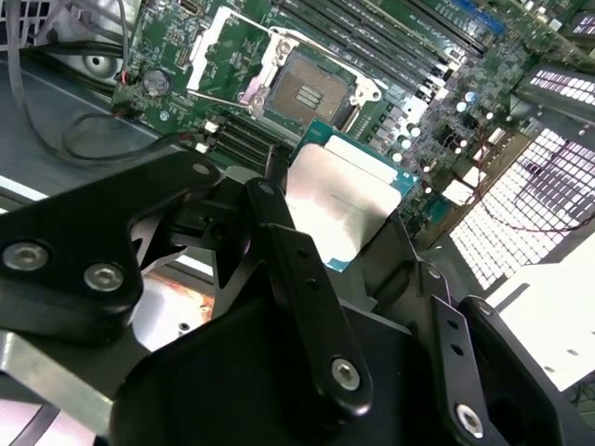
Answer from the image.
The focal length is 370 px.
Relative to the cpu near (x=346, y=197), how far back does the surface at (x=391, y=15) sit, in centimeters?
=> Approx. 12.7 centimetres.
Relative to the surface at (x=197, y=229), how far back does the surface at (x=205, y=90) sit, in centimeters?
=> Approx. 19.5 centimetres.
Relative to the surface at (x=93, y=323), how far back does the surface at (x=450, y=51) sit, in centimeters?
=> Approx. 22.2 centimetres.
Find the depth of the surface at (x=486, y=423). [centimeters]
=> Approx. 6.9 centimetres.
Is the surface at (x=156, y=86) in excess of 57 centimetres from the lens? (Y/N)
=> N.
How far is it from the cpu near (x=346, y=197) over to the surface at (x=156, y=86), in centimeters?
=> Approx. 22.4 centimetres.
